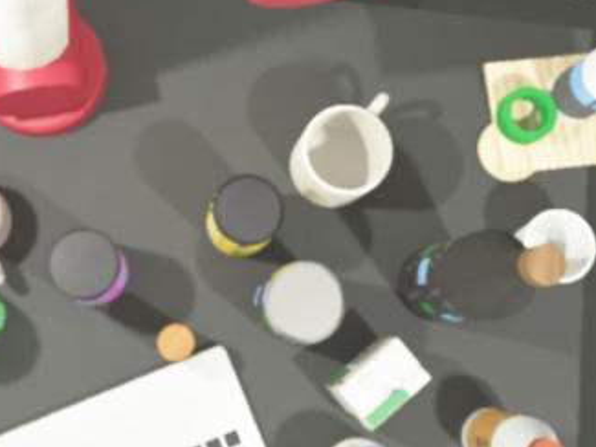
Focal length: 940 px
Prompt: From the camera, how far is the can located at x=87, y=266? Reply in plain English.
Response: From the lens, the can located at x=87, y=266 is about 82.6 cm away.

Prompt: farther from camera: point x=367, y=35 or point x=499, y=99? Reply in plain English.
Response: Of point x=367, y=35 and point x=499, y=99, the more distant from the viewpoint is point x=367, y=35.

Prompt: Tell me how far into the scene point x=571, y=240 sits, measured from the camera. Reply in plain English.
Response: Relative to the camera, point x=571, y=240 sits at a depth of 96.9 cm.

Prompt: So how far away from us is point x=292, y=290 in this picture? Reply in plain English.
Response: The scene depth at point x=292, y=290 is 85.9 cm.

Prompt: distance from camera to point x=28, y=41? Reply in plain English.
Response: From the lens, point x=28, y=41 is about 73.2 cm away.

